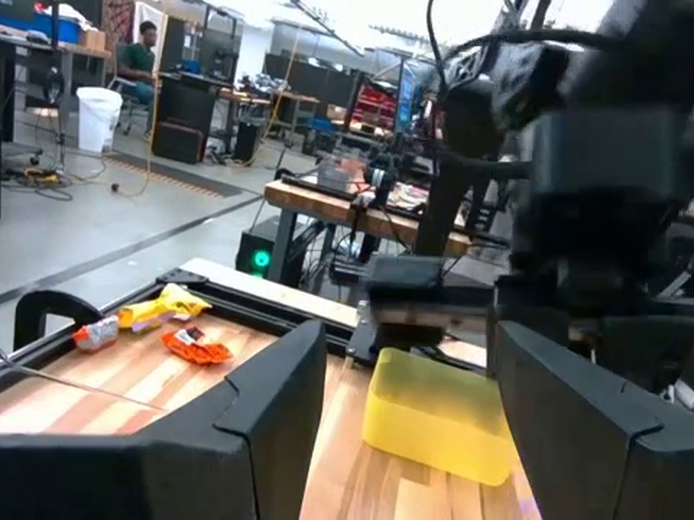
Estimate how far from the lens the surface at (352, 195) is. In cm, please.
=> Estimated at 188.8 cm.
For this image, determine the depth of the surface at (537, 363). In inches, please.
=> It's 3.2 in away.
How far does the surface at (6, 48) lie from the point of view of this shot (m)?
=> It's roughly 3.598 m from the lens.
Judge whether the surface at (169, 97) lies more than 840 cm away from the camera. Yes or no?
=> No.
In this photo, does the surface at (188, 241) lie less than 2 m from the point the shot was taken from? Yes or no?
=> No.
